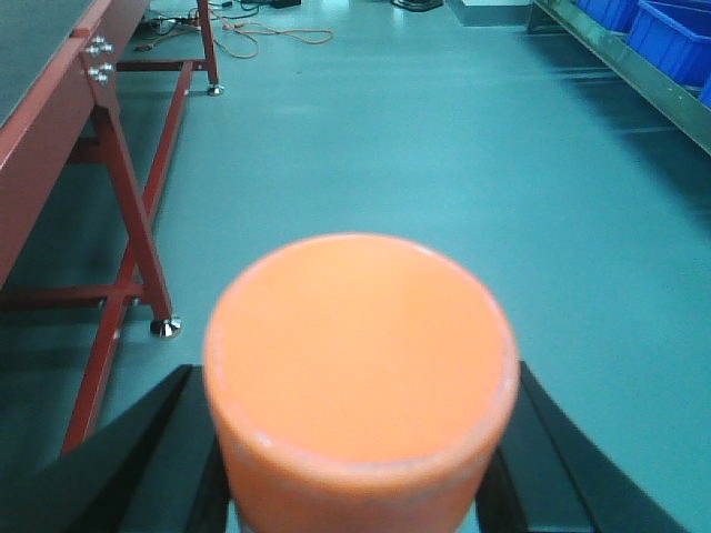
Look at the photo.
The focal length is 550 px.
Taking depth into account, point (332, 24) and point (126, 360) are 7 ft apart.
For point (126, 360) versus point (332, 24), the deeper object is point (332, 24).
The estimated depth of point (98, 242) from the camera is 5 ft.
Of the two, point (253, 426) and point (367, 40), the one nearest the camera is point (253, 426).
